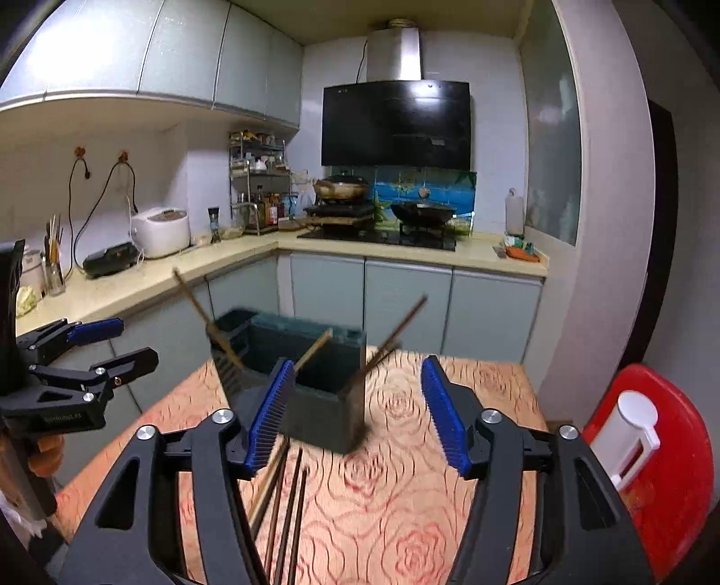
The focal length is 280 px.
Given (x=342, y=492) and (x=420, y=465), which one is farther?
(x=420, y=465)

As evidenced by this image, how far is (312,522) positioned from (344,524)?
36mm

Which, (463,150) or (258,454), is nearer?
(258,454)

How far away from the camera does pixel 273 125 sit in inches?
54.34

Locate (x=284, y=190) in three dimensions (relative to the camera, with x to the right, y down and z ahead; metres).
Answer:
(-0.479, -0.687, 1.683)

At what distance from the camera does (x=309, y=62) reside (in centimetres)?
137.2

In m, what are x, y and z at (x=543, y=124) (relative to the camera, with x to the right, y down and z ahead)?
(0.846, -0.775, 0.869)

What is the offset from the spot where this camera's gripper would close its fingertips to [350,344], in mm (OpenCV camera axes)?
(-10, 20, 181)

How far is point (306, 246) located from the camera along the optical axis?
1219 millimetres

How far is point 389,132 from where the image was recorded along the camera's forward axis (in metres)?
1.311

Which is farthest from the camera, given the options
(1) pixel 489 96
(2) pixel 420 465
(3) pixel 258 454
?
(1) pixel 489 96

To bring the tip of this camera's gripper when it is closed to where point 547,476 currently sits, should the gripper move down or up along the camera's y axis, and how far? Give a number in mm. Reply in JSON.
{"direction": "down", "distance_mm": 19}

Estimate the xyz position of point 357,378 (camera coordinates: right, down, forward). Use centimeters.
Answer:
(-0.1, 9.7, 31.4)

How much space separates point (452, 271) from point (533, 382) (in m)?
0.549

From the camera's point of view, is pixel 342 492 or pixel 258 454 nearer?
pixel 258 454

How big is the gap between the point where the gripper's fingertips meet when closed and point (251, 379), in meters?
0.249

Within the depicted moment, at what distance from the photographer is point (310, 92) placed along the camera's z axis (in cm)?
145.8

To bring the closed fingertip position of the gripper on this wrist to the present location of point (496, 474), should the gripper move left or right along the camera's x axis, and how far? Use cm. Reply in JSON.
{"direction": "right", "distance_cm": 3.4}

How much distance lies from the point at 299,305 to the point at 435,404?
1.286 metres

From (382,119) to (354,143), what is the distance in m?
0.214

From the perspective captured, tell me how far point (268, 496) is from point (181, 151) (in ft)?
4.719

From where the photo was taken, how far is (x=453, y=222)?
1485 mm

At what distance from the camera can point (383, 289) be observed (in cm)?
116.6

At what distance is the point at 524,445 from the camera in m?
0.065

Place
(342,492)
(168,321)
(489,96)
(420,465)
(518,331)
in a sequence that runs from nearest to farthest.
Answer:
(342,492) → (420,465) → (168,321) → (518,331) → (489,96)

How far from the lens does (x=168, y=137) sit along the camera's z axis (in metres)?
1.023

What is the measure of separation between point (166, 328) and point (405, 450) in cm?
79.0
